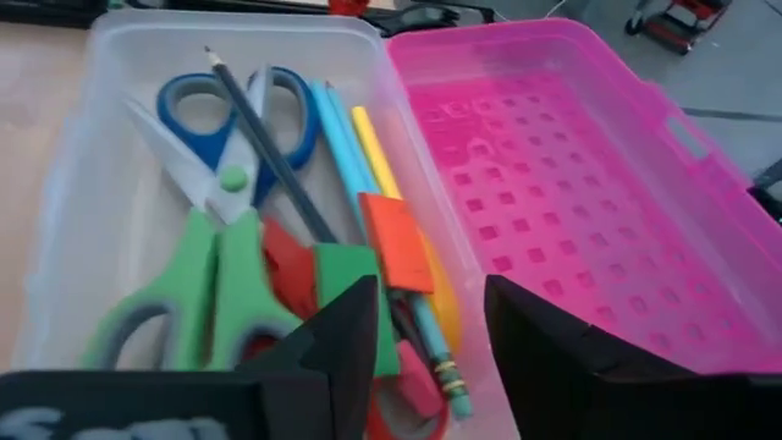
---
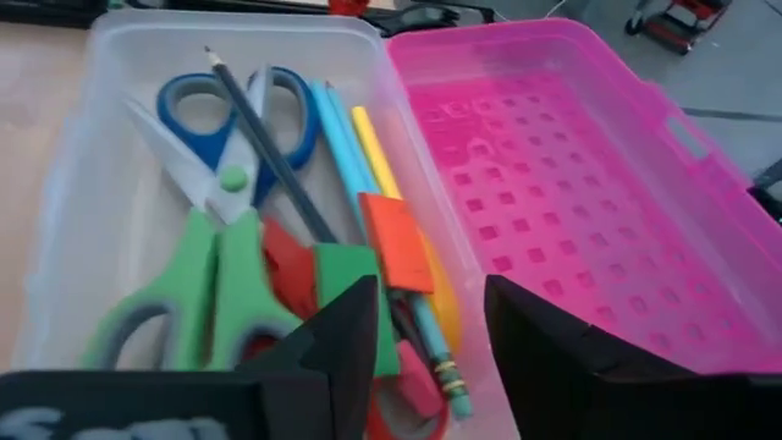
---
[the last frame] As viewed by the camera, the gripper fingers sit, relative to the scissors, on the right.
